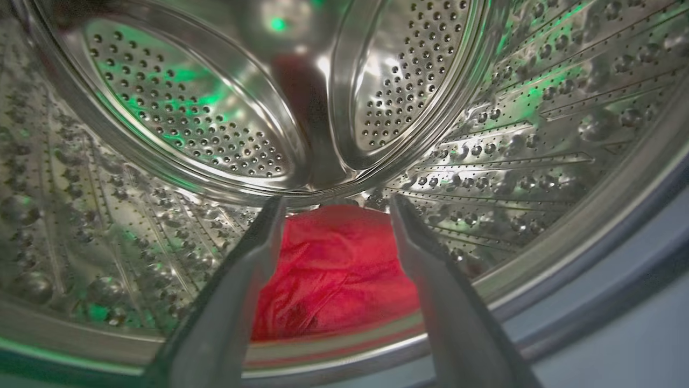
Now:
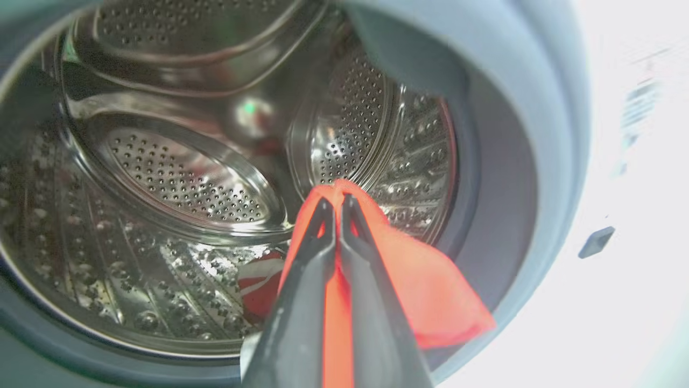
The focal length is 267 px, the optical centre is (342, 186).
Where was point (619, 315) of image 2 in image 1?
out of view
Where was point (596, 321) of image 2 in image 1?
out of view
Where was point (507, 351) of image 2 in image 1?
out of view
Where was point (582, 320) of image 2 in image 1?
out of view
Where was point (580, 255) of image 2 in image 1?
out of view
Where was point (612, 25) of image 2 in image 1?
out of view
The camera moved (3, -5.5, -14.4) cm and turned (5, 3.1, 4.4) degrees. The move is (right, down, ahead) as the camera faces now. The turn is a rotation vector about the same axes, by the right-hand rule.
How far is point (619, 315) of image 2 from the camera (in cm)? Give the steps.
In image 1: out of view, so can't triangulate
Depth: about 20.6 cm
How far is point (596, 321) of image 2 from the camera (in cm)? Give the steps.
In image 1: out of view, so can't triangulate
Depth: about 21.0 cm
